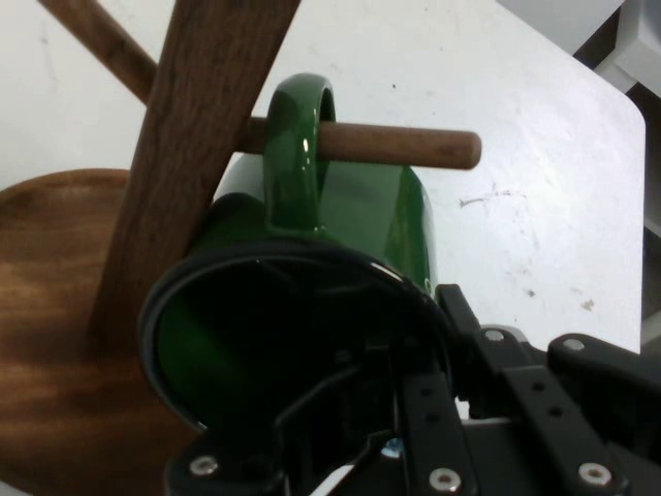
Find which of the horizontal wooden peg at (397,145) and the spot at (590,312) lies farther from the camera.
Probably the spot at (590,312).
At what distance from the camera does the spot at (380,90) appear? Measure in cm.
It's roughly 42.0 cm from the lens.
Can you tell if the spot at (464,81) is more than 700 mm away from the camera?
no
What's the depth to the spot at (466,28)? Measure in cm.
Depth: 51.1 cm.
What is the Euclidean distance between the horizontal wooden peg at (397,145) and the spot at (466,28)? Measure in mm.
406 mm or so.
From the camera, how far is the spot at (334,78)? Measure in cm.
I'd estimate 40.5 cm.
